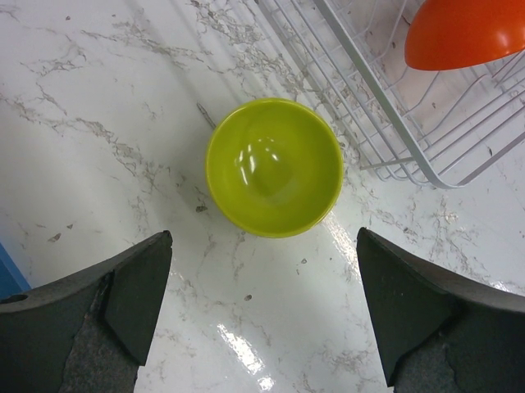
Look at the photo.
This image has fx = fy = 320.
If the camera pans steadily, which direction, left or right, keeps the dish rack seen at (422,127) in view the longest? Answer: Right
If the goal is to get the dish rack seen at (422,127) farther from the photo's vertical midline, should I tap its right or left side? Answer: Left
